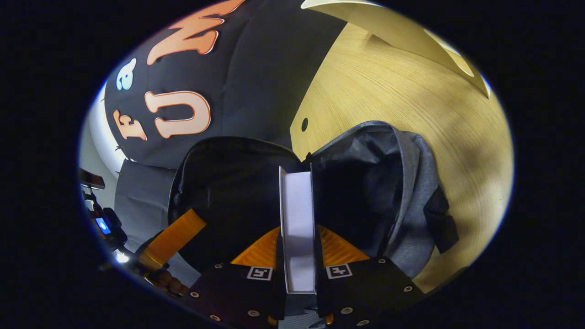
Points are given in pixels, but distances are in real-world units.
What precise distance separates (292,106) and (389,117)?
1.587ft

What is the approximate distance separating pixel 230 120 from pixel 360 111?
0.529 m

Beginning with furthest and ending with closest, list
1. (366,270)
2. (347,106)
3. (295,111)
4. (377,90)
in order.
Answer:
(295,111), (347,106), (377,90), (366,270)

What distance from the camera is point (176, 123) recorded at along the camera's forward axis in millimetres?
477

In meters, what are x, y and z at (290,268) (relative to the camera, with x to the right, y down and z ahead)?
(-0.002, 0.112, 0.112)

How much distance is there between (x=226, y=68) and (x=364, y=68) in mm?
424

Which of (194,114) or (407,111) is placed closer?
(407,111)

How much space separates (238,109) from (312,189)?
54.5 cm

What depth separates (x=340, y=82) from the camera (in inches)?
12.22

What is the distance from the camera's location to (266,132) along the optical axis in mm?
709

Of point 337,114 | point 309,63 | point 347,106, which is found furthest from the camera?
point 309,63

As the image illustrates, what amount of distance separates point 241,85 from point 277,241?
55.4 centimetres

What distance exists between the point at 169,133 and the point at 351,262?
0.815m

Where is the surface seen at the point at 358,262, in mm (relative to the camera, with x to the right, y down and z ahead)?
(40, 66, 65)

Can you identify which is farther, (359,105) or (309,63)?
(309,63)

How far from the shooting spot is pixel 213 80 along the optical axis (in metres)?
0.375

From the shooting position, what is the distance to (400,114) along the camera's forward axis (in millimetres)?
163

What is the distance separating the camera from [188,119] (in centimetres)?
48.8

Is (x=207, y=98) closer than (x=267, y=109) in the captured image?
Yes

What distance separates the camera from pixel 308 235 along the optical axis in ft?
0.416

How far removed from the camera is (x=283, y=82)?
471 mm

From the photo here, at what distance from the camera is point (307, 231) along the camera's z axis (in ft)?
0.421

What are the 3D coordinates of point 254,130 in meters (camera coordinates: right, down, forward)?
(-0.186, -0.203, 0.670)
